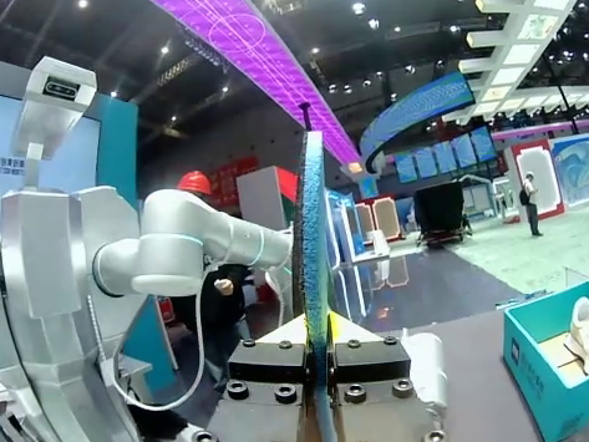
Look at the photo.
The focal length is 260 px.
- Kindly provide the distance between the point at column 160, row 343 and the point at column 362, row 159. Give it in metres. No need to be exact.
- About 7.21 m.
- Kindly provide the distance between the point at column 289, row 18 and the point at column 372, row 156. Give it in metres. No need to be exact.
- About 4.60 m.
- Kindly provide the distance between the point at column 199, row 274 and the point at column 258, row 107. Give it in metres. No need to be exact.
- About 8.04 m.
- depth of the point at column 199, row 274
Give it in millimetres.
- About 432 mm.
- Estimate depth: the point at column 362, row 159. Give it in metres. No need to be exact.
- About 7.77 m.
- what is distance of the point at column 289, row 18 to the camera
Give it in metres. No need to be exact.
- About 4.70 m.
